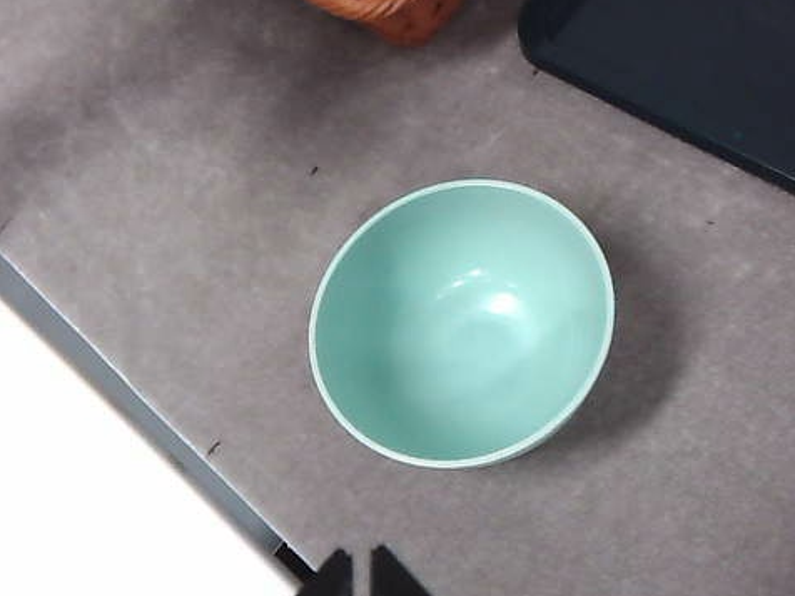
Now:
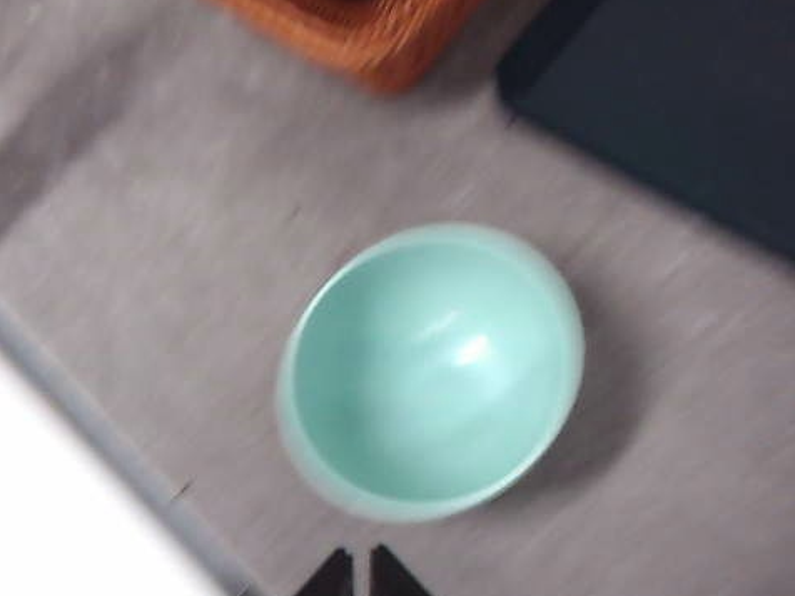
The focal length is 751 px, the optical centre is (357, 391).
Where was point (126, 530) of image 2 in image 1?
[154, 493]
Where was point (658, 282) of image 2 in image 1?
[696, 228]
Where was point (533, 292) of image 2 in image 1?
[567, 240]
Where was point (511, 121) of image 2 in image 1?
[535, 71]
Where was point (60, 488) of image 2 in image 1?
[87, 453]
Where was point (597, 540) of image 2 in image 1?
[636, 491]
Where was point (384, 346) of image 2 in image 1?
[413, 301]
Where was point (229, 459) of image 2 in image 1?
[256, 420]
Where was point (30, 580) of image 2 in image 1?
[60, 544]
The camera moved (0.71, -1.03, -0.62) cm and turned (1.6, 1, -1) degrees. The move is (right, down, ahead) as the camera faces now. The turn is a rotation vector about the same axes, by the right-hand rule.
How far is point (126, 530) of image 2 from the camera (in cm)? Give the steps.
In image 1: (154, 493)
Lens distortion: small
With the camera's turn undone = (154, 493) rotated by (-1.6, -1, 1) degrees = (137, 511)
Parallax in y = 511 - 530 = -19 px
Pixels from centre = 511 - 391 = 120 px
Depth = (focal length * move down - pixels from centre * move ahead) / parallax = (751 * (-1.03) - 120 * (-0.62)) / (-19) = (-773.53 - (-74.4)) / (-19) = -699.13 / (-19) = 36.8 cm
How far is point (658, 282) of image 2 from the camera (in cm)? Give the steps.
In image 1: (696, 228)
Lens distortion: small
With the camera's turn undone = (696, 228) rotated by (-1.6, -1, 1) degrees = (681, 257)
Parallax in y = 257 - 282 = -25 px
Pixels from centre = 257 - 391 = -134 px
Depth = (focal length * move down - pixels from centre * move ahead) / parallax = (751 * (-1.03) - (-134) * (-0.62)) / (-25) = (-773.53 - 83.08) / (-25) = -856.61 / (-25) = 34.3 cm
